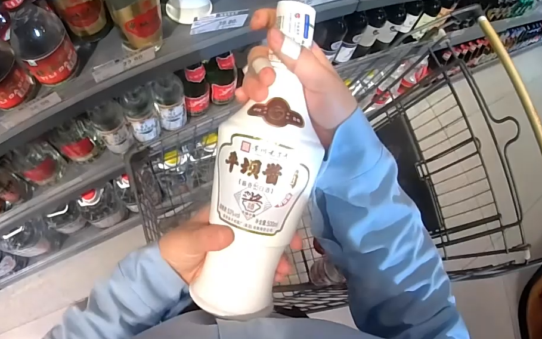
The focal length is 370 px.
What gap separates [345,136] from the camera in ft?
0.969

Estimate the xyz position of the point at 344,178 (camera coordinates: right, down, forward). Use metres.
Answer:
(0.062, 0.006, 0.307)

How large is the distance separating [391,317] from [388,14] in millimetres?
804

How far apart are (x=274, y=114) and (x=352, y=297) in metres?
0.205

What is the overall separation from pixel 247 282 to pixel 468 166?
0.578m

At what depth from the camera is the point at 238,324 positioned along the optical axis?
264 millimetres

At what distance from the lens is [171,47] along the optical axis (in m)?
0.556

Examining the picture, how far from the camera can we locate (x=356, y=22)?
2.765ft

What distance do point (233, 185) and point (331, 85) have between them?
108 millimetres

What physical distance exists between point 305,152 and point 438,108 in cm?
55.8

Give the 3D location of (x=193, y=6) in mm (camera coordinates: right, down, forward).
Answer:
(-105, -265, 544)

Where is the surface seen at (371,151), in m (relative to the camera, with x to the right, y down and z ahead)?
(0.085, -0.017, 0.300)

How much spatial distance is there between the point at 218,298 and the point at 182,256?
5.0 centimetres

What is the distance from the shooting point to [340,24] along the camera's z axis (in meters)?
0.804

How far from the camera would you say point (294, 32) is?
0.887 feet

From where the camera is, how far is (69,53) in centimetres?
46.1

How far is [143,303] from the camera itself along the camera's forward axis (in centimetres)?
31.0

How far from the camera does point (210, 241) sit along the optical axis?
0.882 feet

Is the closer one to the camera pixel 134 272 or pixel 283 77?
pixel 283 77
